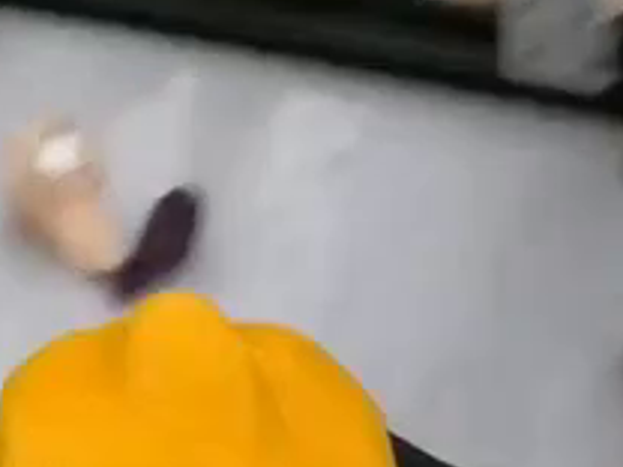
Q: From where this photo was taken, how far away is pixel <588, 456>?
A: 37.2 cm
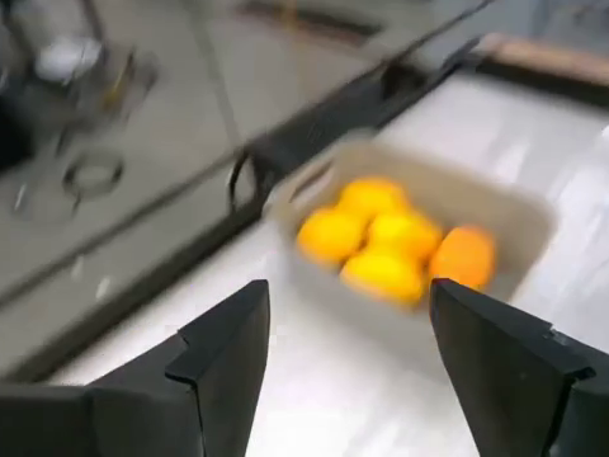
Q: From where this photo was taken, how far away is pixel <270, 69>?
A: 272.6 cm
